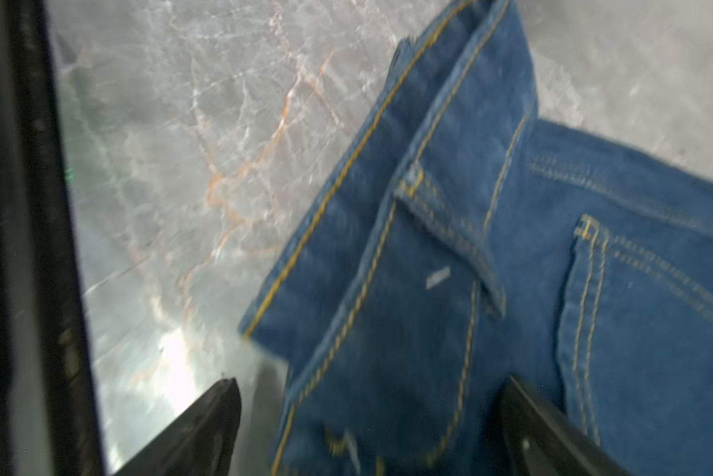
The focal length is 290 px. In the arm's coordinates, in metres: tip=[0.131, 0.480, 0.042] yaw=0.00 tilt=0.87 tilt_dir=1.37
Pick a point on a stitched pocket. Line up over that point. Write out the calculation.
Stitched pocket: at (679, 387)
Going straight down, the gripper lands at: (354, 385)
Error right in the picture ≈ 0.148 m
Error up in the picture ≈ 0.000 m
Picture right, in the arm's axes = (cos(yaw), sin(yaw)) = (cos(0.00), sin(0.00)) = (1.000, 0.000)
Picture up, in the arm's axes = (-sin(yaw), cos(yaw)) = (0.000, 1.000)
Move = error right * picture right + error up * picture up = 0.148 * (1.000, 0.000) + 0.000 * (0.000, 1.000) = (0.148, 0.000) m
New position = tip + move = (0.131, 0.480) + (0.148, 0.000) = (0.279, 0.480) m
Distance to move = sqrt(0.148^2 + 0.000^2) = 0.148 m
Lined up before moving (within 0.02 m)? 0.148 >= 0.02, so no
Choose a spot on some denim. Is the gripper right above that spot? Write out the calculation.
Denim: at (655, 284)
Going straight down, the gripper lands at: (354, 385)
Error right in the picture ≈ 0.152 m
Error up in the picture ≈ 0.044 m
Picture right, in the arm's axes = (cos(yaw), sin(yaw)) = (cos(0.00), sin(0.00)) = (1.000, 0.000)
Picture up, in the arm's axes = (-sin(yaw), cos(yaw)) = (0.000, 1.000)
Move = error right * picture right + error up * picture up = 0.152 * (1.000, 0.000) + 0.044 * (0.000, 1.000) = (0.152, 0.044) m
New position = tip + move = (0.131, 0.480) + (0.152, 0.044) = (0.283, 0.524) m
Distance to move = sqrt(0.152^2 + 0.044^2) = 0.158 m
Lined up (within 0.02 m)? 0.158 >= 0.02, so no
